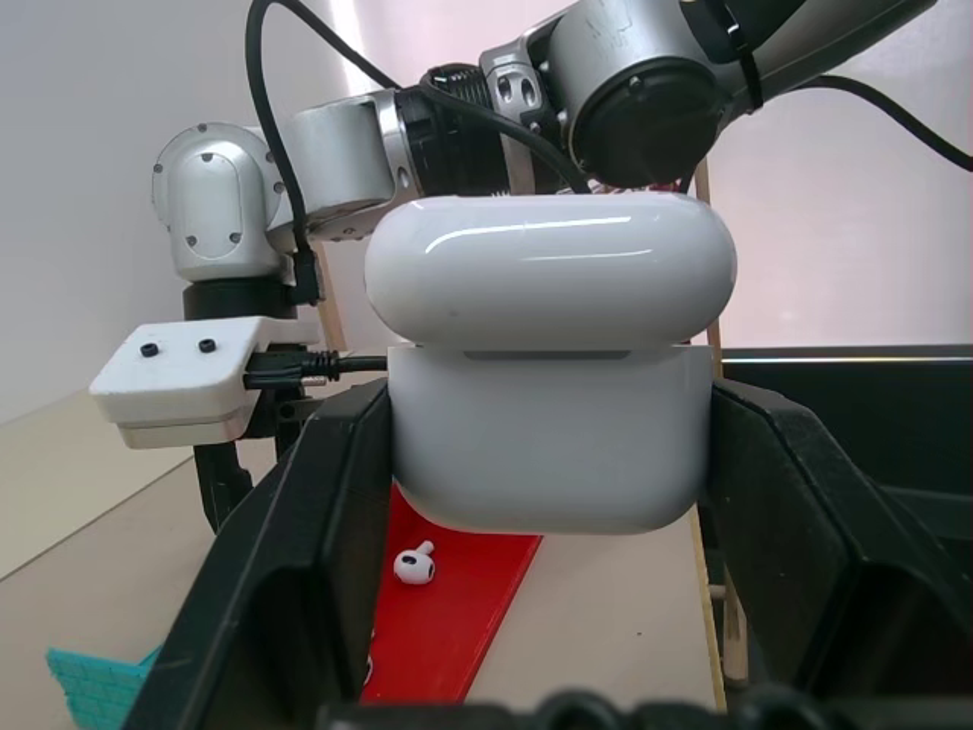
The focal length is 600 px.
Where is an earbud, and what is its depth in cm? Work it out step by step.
Pixel: (414, 566)
Opposite edges: (394, 562), (432, 562)
Size in pixels = 432 - 394 = 38 px
Actual size ≈ 1.6 cm
Distance from the camera = focal length × actual size / size in pixels = 600 × 1.6 / 38 = 25.3 cm
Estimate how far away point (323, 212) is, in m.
0.256
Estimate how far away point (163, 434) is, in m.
0.195
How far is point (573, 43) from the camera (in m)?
0.239
